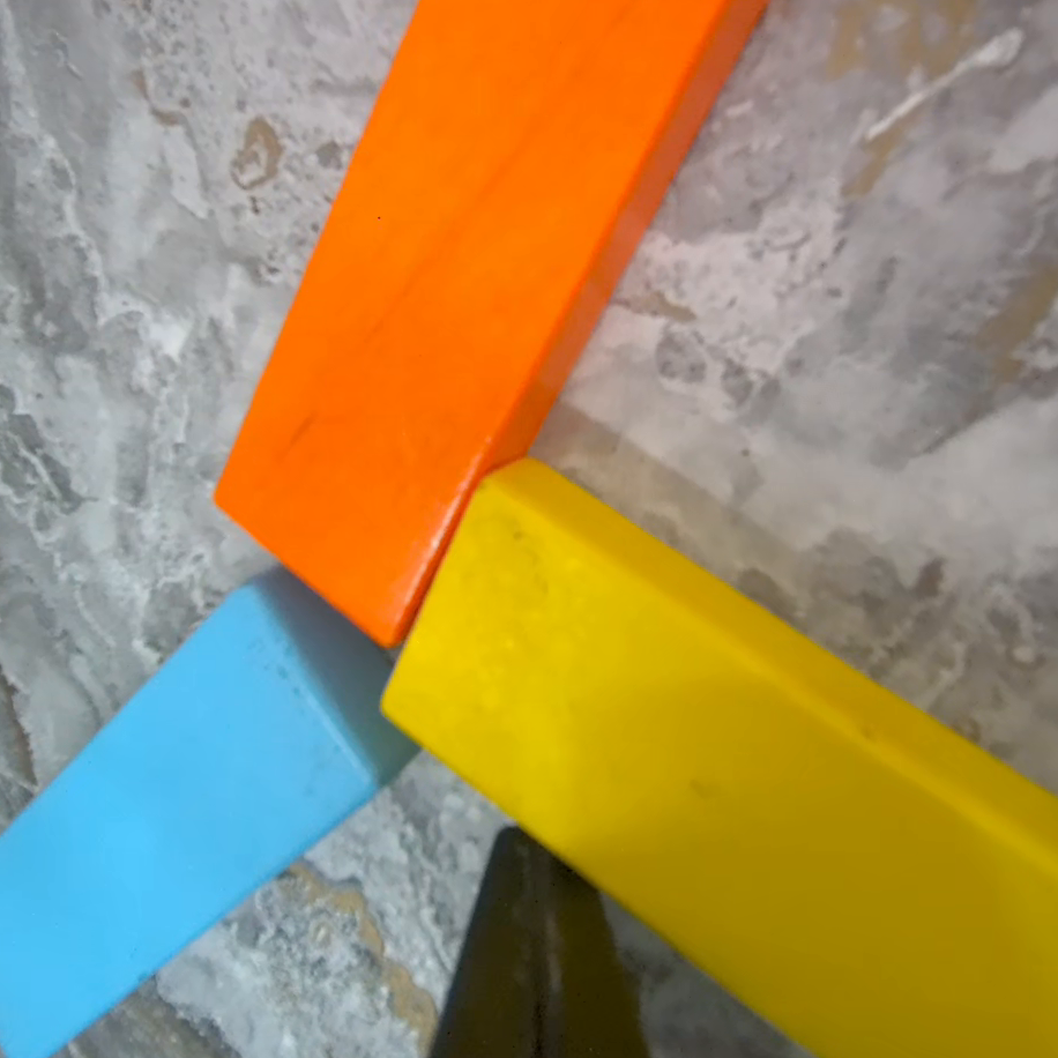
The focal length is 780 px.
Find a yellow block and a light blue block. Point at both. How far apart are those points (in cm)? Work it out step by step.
Yellow block: at (1020, 983), depth ≈ 6.5 cm
Light blue block: at (251, 747), depth ≈ 9.3 cm
Gap in the image plane ≈ 7.6 cm
Depth gap = 9.3 - 6.5 = 2.8 cm
Distance = √(gap in the image plane² + depth gap²) = √(7.6² + 2.8²) = 8.1 cm
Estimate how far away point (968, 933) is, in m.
0.066
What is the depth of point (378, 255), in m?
0.081
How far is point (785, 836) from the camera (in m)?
0.071
